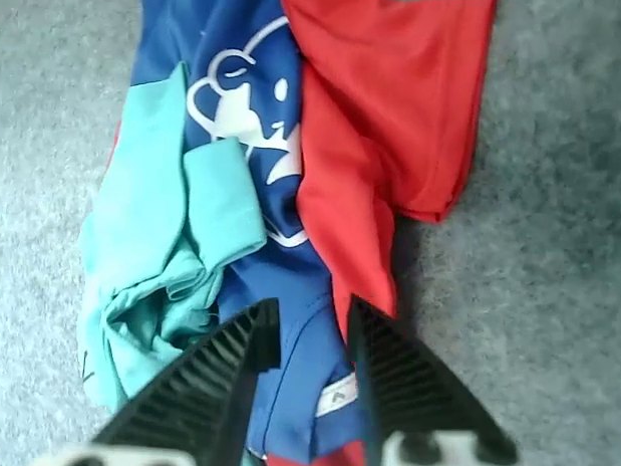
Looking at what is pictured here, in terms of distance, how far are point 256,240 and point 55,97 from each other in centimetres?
26.2

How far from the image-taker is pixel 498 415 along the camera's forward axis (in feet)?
0.610

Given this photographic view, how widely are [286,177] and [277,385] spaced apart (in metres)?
0.093

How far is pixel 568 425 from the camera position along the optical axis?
173 mm

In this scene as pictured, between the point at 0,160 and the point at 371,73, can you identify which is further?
the point at 0,160

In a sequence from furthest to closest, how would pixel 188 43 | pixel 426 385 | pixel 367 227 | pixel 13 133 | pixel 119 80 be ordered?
1. pixel 13 133
2. pixel 119 80
3. pixel 188 43
4. pixel 367 227
5. pixel 426 385

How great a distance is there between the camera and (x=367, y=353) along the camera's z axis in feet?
0.345

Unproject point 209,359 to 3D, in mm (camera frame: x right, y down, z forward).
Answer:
(-23, 29, 103)

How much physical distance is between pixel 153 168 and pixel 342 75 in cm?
10.9

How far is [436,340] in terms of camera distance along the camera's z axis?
0.200m

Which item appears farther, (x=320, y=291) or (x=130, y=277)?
(x=130, y=277)

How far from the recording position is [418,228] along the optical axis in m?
0.208

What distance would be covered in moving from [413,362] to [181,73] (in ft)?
0.648

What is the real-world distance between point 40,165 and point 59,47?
0.306ft

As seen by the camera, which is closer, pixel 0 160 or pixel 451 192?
pixel 451 192

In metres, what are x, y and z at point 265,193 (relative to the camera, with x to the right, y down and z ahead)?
(-0.021, -0.018, 0.208)

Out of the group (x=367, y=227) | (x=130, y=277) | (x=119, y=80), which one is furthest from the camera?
(x=119, y=80)

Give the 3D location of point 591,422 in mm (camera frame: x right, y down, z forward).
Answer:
(104, 70, 169)

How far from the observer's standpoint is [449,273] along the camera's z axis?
20.0 cm

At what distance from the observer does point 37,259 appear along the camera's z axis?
0.358 meters

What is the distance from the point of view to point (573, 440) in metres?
0.171

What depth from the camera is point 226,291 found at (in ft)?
0.688

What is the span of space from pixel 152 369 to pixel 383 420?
0.493 feet
